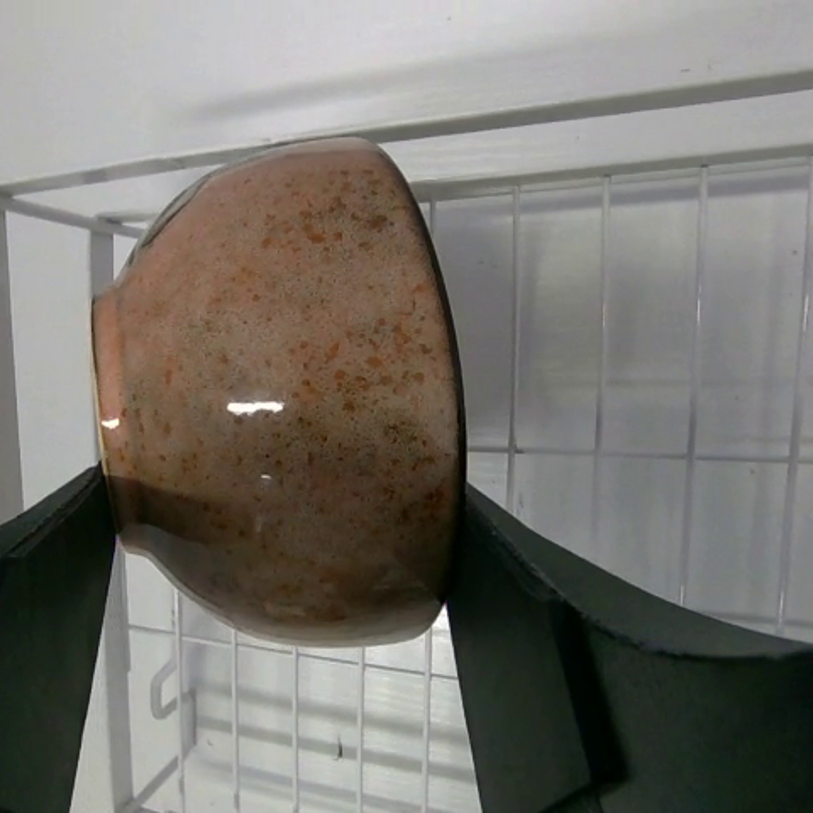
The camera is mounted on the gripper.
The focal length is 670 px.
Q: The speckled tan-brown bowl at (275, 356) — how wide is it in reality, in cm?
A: ~7 centimeters.
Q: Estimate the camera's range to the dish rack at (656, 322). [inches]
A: ~9 inches.
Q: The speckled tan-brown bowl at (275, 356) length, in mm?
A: ~97 millimeters.
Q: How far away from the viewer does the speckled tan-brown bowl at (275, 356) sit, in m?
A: ~0.12 meters.
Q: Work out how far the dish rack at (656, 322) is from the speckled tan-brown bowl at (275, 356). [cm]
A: ~18 centimeters.
